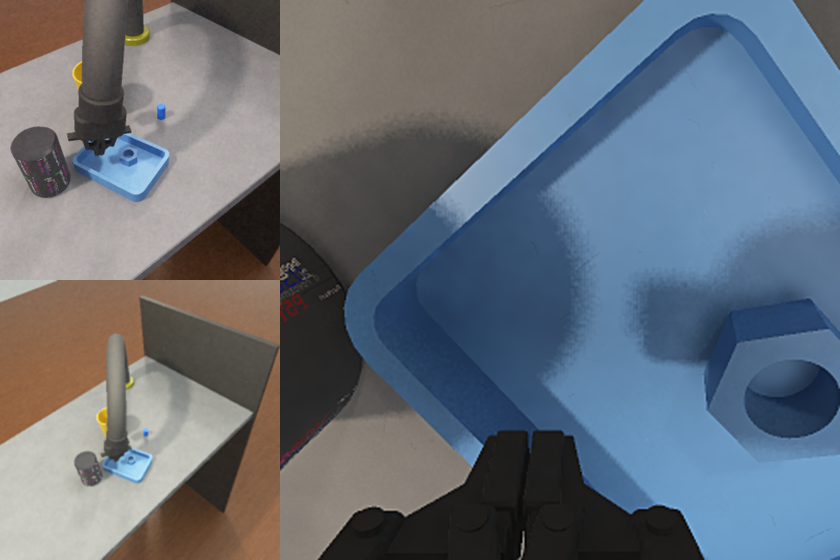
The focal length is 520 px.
camera depth of the nut at [803, 411]: 12.1 cm
measured distance the tray at [656, 289] to the nut at [803, 411]: 4.6 cm
sensor-to-tray at [656, 289] distance: 12.7 cm
distance pixel [525, 420] to pixel [717, 502]: 6.0 cm
depth order pixel [667, 496] vs pixel [620, 267] - farther: pixel [667, 496]
